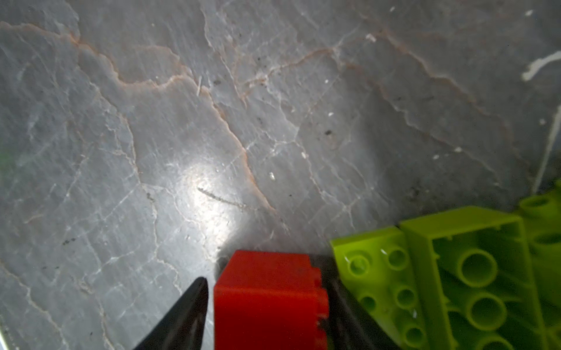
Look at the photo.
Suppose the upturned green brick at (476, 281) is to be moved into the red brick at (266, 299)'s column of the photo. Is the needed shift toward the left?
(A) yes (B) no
(A) yes
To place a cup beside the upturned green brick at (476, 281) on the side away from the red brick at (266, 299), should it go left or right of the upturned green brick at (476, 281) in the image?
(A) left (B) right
(B) right
